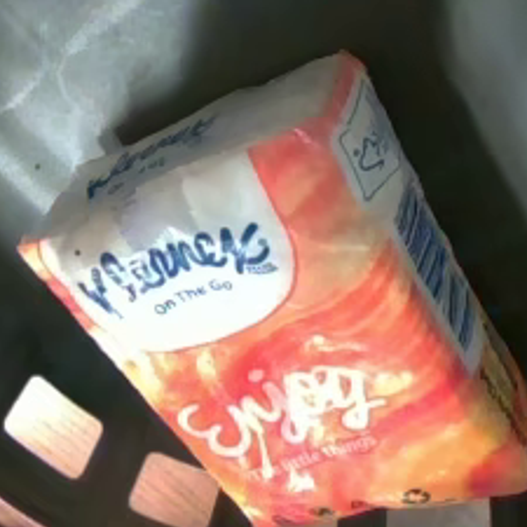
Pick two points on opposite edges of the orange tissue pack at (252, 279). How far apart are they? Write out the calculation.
Actual span: about 6.9 cm
Edge pixels: (175, 127), (368, 507)
Apparent span = sqrt((368 - 175)^2 + (507 - 127)^2) = 426 px
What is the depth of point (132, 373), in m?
0.12
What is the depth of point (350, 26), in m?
0.11
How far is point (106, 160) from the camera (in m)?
0.12
